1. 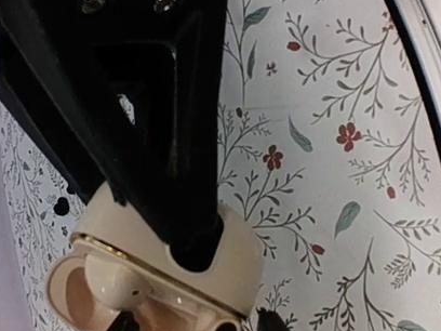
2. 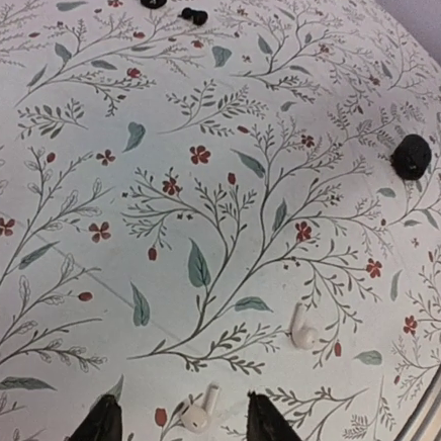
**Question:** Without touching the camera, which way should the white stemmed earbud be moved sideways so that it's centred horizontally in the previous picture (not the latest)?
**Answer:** right

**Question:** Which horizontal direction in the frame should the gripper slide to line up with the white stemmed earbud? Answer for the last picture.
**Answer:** right

